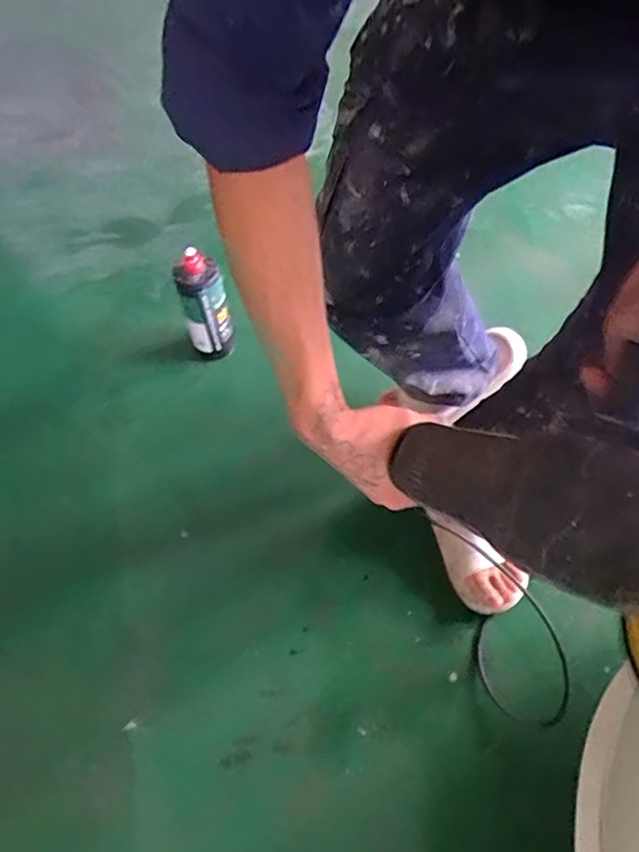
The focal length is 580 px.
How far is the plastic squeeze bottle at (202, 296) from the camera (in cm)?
106.1
